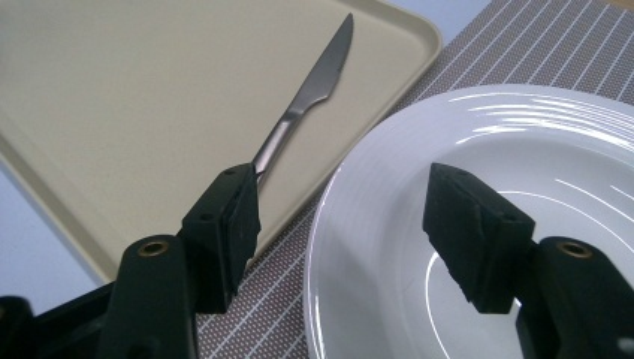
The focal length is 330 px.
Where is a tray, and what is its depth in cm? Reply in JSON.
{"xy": [112, 90], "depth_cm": 23.4}
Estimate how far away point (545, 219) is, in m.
0.17
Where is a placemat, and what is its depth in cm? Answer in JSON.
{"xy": [281, 287], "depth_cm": 16.2}
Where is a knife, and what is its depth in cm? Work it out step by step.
Position in the image: (314, 90)
Opposite edges: (297, 89), (318, 102)
Size in the image = sqrt((318 - 297)^2 + (102 - 89)^2) = 25 px
Physical size: about 1.7 cm
Depth = focal length * physical size / size in the image = 330 * 1.7 / 25 = 22.4 cm
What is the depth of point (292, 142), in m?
0.20
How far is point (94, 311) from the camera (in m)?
0.07
